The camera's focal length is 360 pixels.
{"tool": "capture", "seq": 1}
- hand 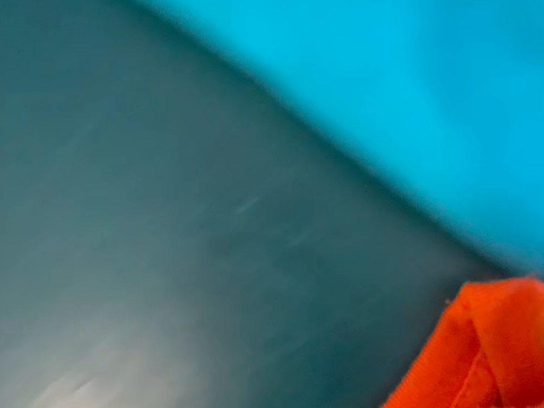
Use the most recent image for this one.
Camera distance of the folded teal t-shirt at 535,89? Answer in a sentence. As far as I can tell, the folded teal t-shirt at 535,89 is 3.4 inches from the camera.
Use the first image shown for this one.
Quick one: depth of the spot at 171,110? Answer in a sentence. The camera is separated from the spot at 171,110 by 3.8 inches.
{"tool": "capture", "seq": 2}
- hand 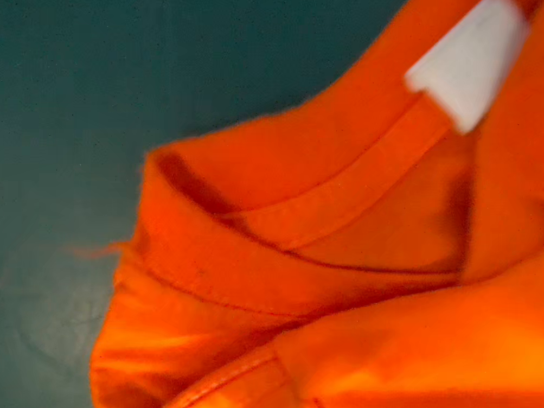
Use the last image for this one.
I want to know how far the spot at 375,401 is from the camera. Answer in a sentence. The camera is separated from the spot at 375,401 by 4.0 inches.
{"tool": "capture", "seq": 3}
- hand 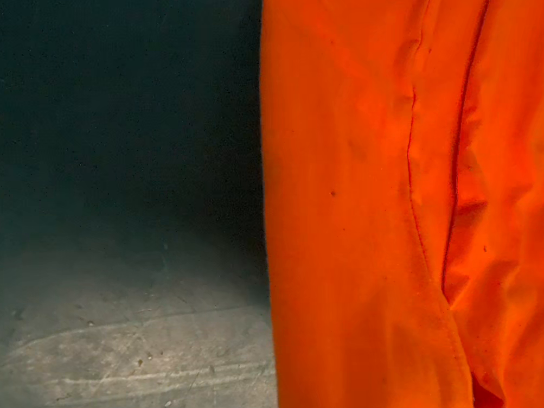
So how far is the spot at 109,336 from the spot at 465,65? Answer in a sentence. The real-world distance between the spot at 109,336 and the spot at 465,65 is approximately 8.4 inches.
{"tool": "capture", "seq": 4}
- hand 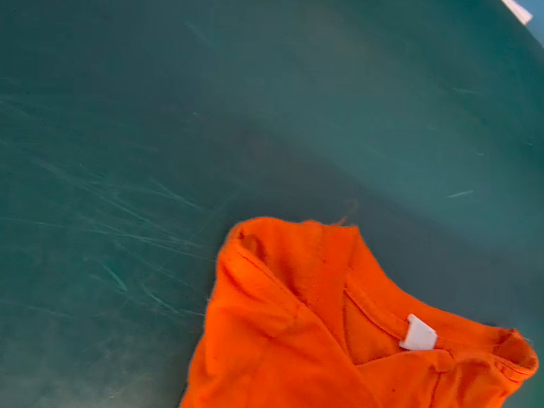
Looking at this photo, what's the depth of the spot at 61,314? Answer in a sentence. The picture puts the spot at 61,314 at a depth of 7.0 inches.
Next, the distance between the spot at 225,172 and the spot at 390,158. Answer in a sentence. The Euclidean distance from the spot at 225,172 to the spot at 390,158 measures 4.0 inches.
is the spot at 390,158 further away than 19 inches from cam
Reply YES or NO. NO.
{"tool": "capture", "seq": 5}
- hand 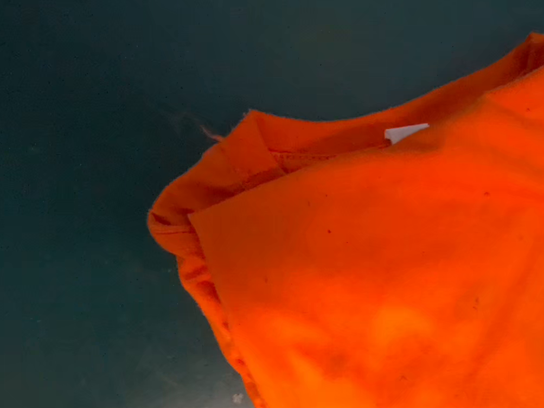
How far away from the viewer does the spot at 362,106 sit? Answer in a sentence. The picture puts the spot at 362,106 at a depth of 8.1 inches.
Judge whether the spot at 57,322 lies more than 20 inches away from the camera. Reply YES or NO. NO.
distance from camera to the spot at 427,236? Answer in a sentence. Along the camera's viewing axis, the spot at 427,236 is 6.8 inches out.
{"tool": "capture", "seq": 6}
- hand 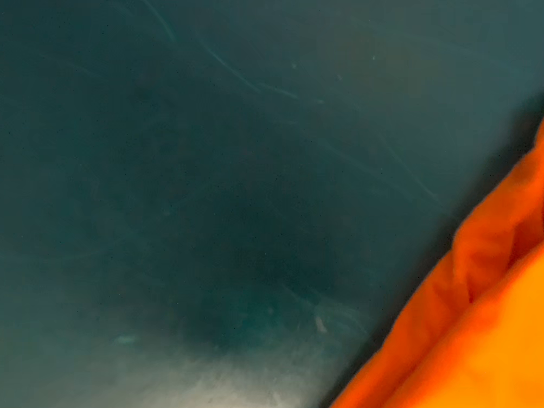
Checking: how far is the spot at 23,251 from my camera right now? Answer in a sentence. From where the picture was taken, the spot at 23,251 is about 4.9 inches away.
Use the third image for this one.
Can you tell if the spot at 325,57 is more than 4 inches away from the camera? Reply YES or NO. YES.
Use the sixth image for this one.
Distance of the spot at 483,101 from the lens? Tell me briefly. The camera depth at the spot at 483,101 is 5.0 inches.
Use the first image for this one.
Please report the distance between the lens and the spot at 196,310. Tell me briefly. The spot at 196,310 sits 3.7 inches from the camera.
